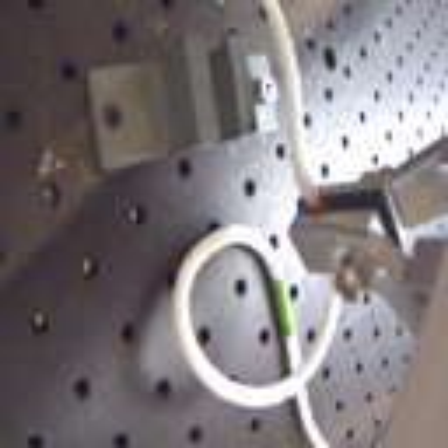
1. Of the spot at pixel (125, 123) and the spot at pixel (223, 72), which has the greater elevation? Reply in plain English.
The spot at pixel (223, 72) is higher.
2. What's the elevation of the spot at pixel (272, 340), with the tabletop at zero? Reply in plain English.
It's 0.0 inches up.
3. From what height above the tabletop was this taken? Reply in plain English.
It's 5.2 inches up.
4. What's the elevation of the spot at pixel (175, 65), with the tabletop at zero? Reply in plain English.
Its height is 0.8 inches.
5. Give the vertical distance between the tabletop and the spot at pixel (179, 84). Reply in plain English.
It's 0.8 inches up.
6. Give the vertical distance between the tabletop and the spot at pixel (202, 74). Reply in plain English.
Its height is 1.1 inches.
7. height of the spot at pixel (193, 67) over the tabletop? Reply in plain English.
It's 1.1 inches up.
